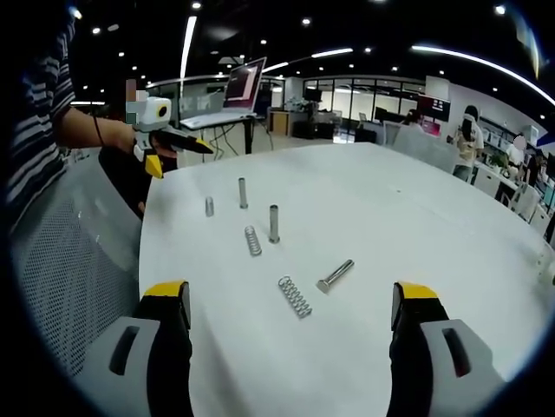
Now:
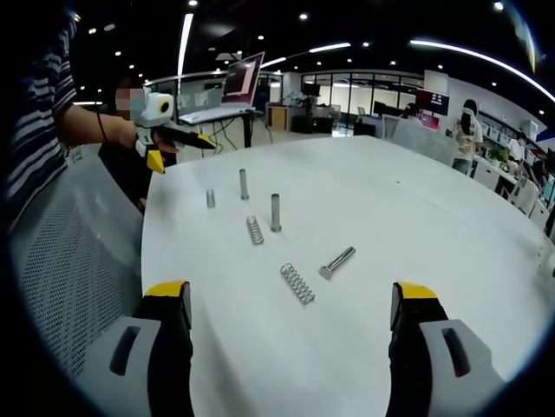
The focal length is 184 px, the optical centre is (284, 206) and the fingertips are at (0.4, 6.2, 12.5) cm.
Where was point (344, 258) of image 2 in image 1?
[342, 271]
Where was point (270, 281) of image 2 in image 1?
[268, 294]
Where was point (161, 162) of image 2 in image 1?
[160, 167]
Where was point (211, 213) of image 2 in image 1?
[209, 221]
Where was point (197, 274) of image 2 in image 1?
[196, 279]
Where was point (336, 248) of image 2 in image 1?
[334, 261]
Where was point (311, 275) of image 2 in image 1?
[309, 289]
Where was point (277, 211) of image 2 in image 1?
[276, 222]
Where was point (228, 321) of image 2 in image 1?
[227, 329]
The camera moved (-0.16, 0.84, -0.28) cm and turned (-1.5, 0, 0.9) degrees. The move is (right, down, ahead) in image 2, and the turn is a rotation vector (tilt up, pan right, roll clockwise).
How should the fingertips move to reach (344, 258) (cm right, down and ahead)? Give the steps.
In image 1: (342, 271)
Lens distortion: small
Without the rotation = (342, 271) rotated by (1.5, 0, -0.9) degrees = (342, 265)
Disparity in y = 265 - 258 = 7 px, too small to triangulate
Depth ≈ 22.0 cm
Right of the camera ≈ 7.7 cm
Down from the camera ≈ 6.7 cm
From the fingertips = (right, down, depth) - fingertips = (7.7, 6.7, 22.0) - (0.4, 6.2, 12.5) = (7.3, 0.5, 9.5) cm
Between the fingers? no
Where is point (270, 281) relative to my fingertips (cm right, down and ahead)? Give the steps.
In image 1: (268, 294)
Lens distortion: small
Without the rotation = (268, 294) rotated by (1.5, 0, -0.9) degrees = (270, 288)
Disparity in y = 288 - 281 = 7 px, too small to triangulate
Depth ≈ 19.7 cm
Right of the camera ≈ -1.5 cm
Down from the camera ≈ 8.6 cm
From the fingertips = (right, down, depth) - fingertips = (-1.5, 8.6, 19.7) - (0.4, 6.2, 12.5) = (-1.9, 2.4, 7.2) cm
Between the fingers? no
